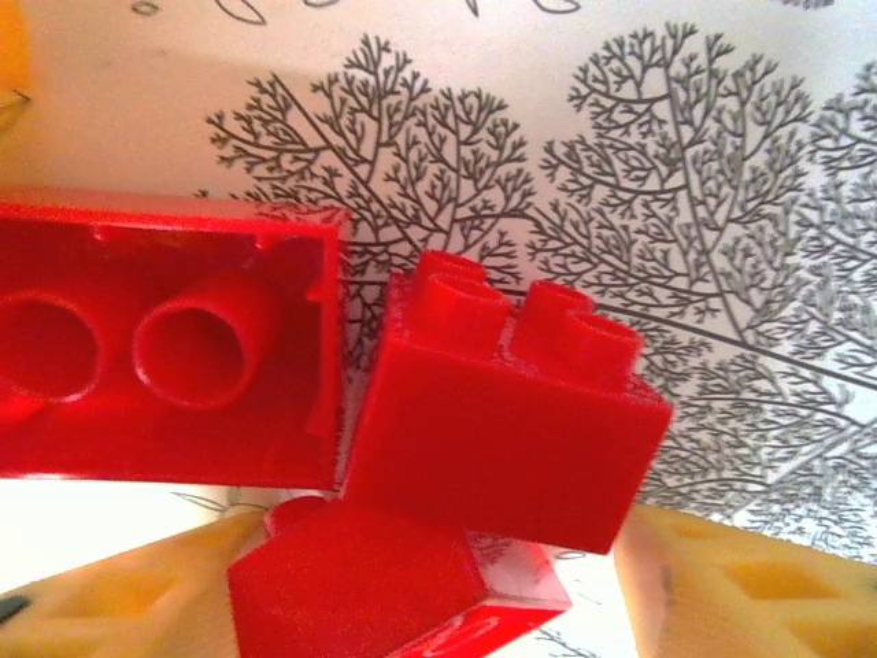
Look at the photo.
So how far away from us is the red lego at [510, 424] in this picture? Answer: approx. 55 millimeters
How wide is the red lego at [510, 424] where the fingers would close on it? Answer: approx. 31 millimeters
